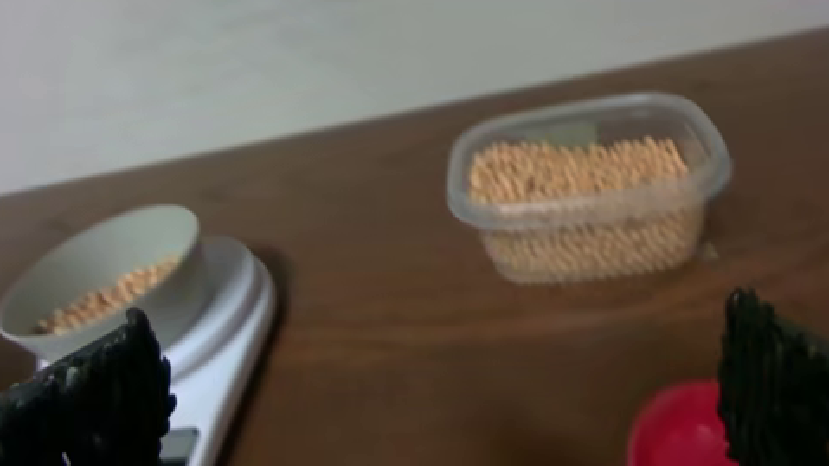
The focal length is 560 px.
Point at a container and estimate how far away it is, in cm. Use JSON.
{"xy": [616, 231], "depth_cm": 31.6}
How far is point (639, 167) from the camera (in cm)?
36.8
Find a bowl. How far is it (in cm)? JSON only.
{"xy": [151, 234], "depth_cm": 39.5}
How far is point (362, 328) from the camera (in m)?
0.36
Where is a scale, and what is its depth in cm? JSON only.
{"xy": [213, 355], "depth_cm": 33.7}
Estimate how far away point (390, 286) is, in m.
0.39
